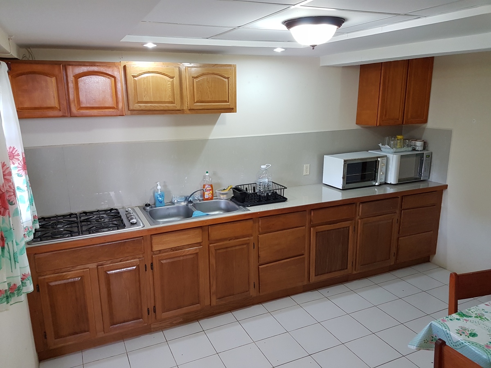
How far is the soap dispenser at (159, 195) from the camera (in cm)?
319.1
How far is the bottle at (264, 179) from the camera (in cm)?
343.5
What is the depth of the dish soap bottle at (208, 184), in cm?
334.9
